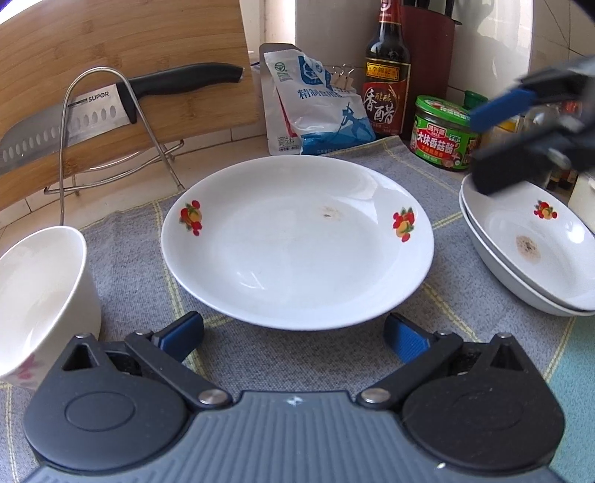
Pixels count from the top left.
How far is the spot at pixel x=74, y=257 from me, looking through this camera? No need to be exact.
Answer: approximately 13 centimetres
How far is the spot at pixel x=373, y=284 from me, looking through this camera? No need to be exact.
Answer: approximately 16 centimetres
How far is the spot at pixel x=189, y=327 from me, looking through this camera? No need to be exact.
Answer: approximately 12 centimetres
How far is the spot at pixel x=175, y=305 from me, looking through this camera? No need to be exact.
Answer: approximately 16 centimetres
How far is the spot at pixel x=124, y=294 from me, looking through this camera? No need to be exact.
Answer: approximately 16 centimetres
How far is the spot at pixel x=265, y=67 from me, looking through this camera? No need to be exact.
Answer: approximately 30 centimetres
